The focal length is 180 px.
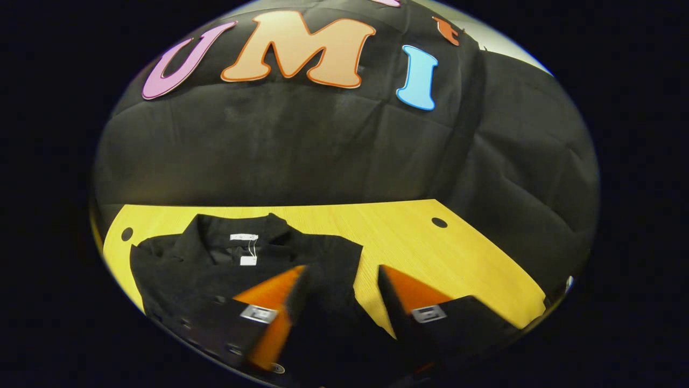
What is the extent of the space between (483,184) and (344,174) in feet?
1.736

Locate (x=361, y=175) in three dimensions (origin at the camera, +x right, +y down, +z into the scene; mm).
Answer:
(47, -63, 467)

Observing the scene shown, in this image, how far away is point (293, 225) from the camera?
330 millimetres

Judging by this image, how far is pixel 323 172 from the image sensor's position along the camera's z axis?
0.419m

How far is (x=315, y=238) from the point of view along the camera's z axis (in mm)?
296

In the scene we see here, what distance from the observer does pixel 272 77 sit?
10.02 inches

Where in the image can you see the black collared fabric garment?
(226,264)

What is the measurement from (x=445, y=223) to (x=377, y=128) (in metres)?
0.368

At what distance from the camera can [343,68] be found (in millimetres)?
295

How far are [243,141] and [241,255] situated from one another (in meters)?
0.260

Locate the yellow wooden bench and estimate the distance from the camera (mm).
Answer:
(430, 253), 306 mm

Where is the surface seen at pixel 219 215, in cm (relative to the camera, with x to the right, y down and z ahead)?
(-27.1, 4.9, 29.5)

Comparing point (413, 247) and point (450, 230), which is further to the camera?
point (450, 230)

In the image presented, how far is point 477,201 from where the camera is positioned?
0.519m

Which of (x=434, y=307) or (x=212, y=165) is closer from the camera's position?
(x=434, y=307)

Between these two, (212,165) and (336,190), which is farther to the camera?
(336,190)

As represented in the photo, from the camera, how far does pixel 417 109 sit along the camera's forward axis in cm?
41.8

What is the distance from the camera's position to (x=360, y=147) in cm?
42.1

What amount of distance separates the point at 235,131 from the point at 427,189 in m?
0.650
